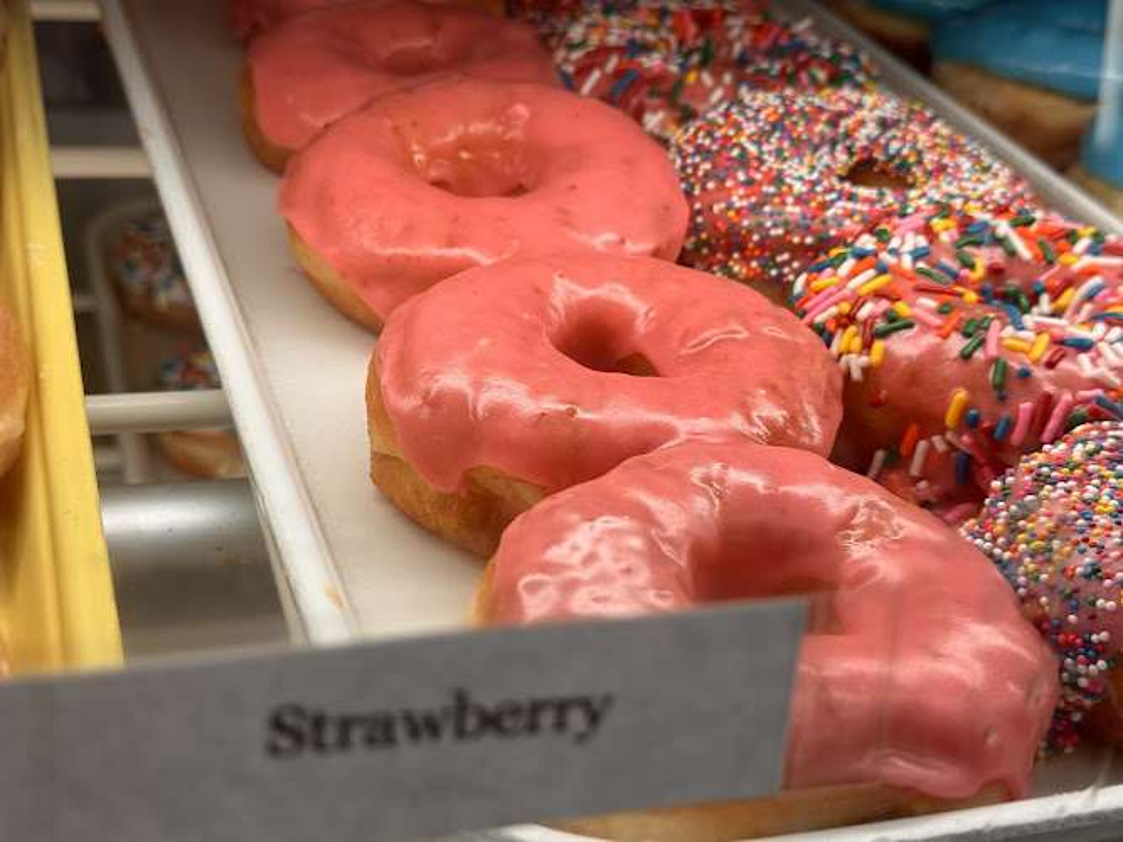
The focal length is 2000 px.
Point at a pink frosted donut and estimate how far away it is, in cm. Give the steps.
Location: (867, 586)
Edge pixels: (554, 495), (1049, 713)
Size in the image = √((1049 - 554)² + (713 - 495)²) = 541 px
Real size ≈ 8.8 cm
Depth = focal length · real size / size in the image = 2000 · 8.8 / 541 = 32.5 cm
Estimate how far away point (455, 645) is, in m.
0.26
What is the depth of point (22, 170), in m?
0.45
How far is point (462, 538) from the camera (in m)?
0.39
